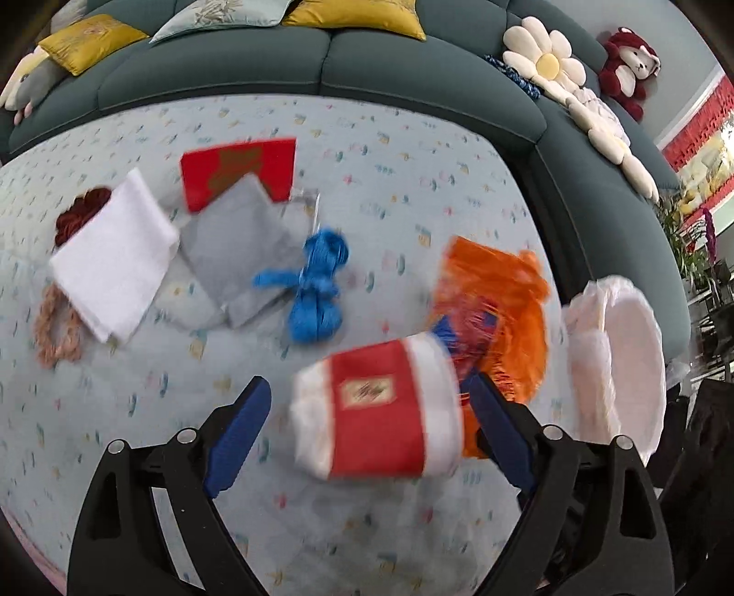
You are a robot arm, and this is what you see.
Operator: Which is closest to the camera between point (396, 431) and point (478, 215)?
Robot: point (396, 431)
Operator: is the camera less than 30 centimetres away from point (317, 415)
Robot: yes
Operator: Tell which is farther away: point (432, 100) or point (536, 317).
Robot: point (432, 100)
Operator: What is the depth value of point (169, 314)?
Robot: about 16.0 centimetres
